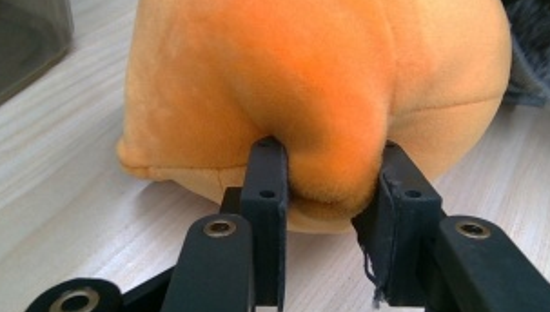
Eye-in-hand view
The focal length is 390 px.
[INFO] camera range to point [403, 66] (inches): 3.7
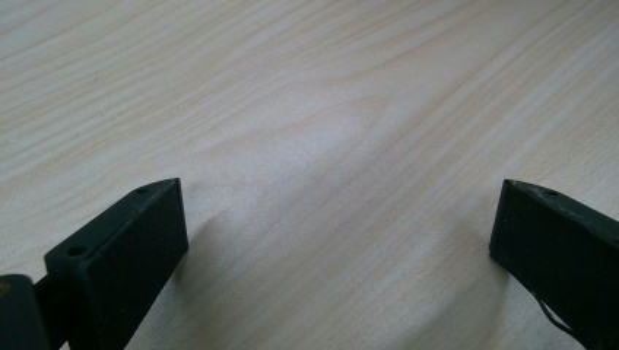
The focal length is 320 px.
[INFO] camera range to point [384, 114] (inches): 4.7
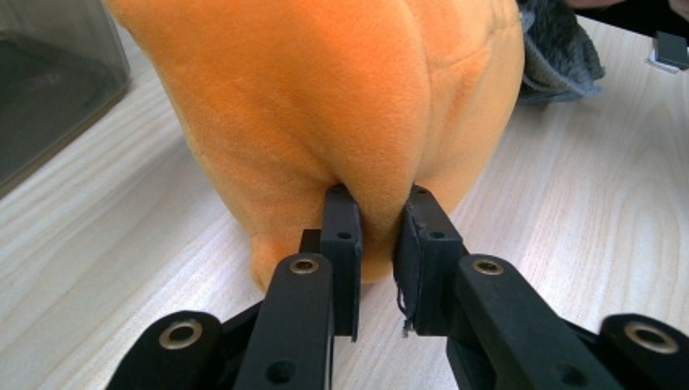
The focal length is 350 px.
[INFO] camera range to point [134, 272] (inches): 5.5
